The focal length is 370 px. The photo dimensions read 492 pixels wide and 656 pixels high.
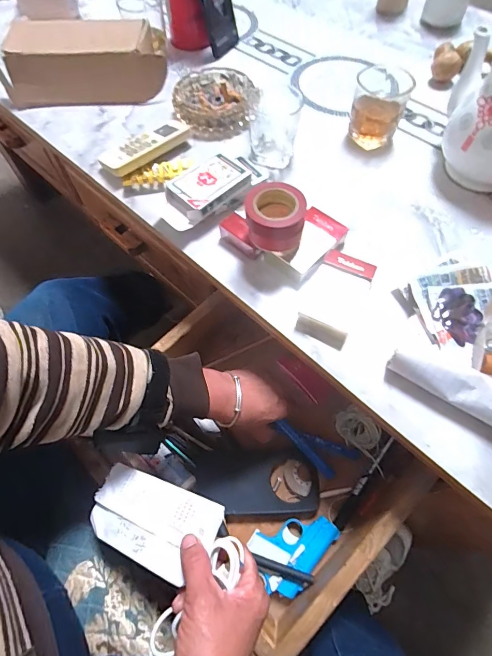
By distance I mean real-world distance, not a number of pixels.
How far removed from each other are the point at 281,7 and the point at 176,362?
0.85 metres

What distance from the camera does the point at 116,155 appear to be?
1.678ft

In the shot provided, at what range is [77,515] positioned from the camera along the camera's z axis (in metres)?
0.43

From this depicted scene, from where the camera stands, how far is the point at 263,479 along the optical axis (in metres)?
0.51

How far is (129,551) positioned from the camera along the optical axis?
0.35m

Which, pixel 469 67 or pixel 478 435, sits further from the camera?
pixel 469 67

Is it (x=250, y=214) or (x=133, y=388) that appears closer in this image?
(x=133, y=388)

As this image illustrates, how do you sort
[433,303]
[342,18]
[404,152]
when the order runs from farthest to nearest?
[342,18], [404,152], [433,303]

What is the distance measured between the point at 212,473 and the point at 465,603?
1.905 feet

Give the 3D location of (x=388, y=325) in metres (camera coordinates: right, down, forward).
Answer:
(0.153, -0.003, 0.399)

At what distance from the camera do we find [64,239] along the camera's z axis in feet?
3.50

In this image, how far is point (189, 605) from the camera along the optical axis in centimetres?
27.8

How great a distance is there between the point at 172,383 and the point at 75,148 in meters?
0.40

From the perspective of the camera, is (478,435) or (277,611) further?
(277,611)

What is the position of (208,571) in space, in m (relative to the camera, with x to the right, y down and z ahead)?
(-0.031, 0.198, 0.301)

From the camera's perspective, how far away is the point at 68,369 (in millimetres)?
307

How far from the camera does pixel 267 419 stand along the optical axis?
45.2 centimetres

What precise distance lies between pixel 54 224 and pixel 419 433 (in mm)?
1107

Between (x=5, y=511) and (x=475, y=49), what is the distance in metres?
0.77

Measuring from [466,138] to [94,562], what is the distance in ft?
2.12

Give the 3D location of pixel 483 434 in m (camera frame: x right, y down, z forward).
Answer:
(0.219, 0.098, 0.340)

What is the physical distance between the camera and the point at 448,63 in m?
0.60

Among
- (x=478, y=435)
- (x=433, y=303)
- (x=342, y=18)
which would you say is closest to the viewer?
(x=478, y=435)
